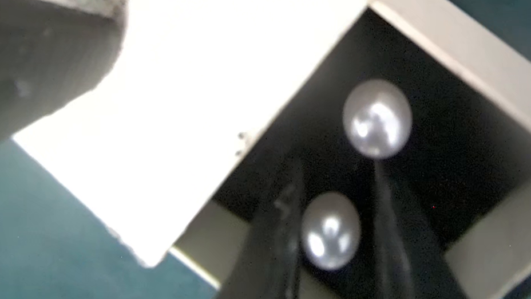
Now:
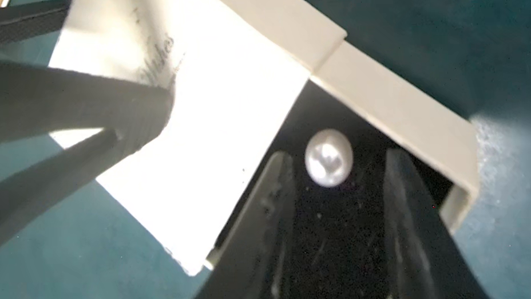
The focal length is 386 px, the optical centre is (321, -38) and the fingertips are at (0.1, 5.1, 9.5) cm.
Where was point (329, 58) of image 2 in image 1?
out of view
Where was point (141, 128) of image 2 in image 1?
[62, 78]
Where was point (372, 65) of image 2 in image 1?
out of view
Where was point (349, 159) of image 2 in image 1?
[407, 126]
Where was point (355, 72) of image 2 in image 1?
[422, 3]
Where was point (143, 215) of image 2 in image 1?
[78, 189]
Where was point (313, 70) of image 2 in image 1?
out of view
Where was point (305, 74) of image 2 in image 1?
out of view
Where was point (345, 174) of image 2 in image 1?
[400, 145]
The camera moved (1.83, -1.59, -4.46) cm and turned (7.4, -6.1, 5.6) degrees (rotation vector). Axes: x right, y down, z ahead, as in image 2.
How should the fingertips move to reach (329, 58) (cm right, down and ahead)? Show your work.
Same point in image 1: out of view, so can't triangulate
Estimated depth: about 11.4 cm
Right of the camera = (x - centre x) * depth / focal length = (329 - 321) * 11.4 / 386 = 0.2 cm
Down from the camera = (y - centre y) * depth / focal length = (58 - (-38)) * 11.4 / 386 = 2.8 cm
Offset = (right, down, depth) - fingertips = (0.2, 2.8, 11.4) - (0.1, 5.1, 9.5) = (0.1, -2.3, 1.9) cm
Would the fingertips close on that exact spot? no
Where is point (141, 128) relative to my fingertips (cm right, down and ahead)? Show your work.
Same point in image 1: (62, 78)
Lens distortion: small
Corrected for the turn = (62, 78) rotated by (-7.4, 6.1, -5.6) degrees = (121, 149)
Parallax in y = 149 - 128 = 21 px
Pixels from centre = 149 - (-38) = 187 px
Depth = (focal length * move down - pixels from centre * move ahead) / parallax = (386 * (-1.59) - 187 * (-4.46)) / 21 = (-613.74 - (-834.02)) / 21 = 220.28 / 21 = 10.5 cm
Right of the camera: about -4.9 cm
Down from the camera: about 4.2 cm
Offset = (right, down, depth) - fingertips = (-4.9, 4.2, 10.5) - (0.1, 5.1, 9.5) = (-5.0, -0.9, 1.0) cm
Would the fingertips close on that exact spot? no
